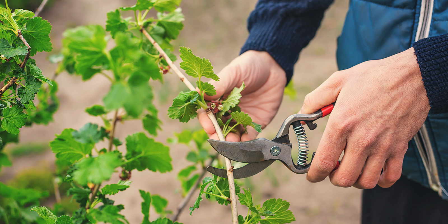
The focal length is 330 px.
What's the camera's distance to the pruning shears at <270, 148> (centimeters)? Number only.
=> 27.6
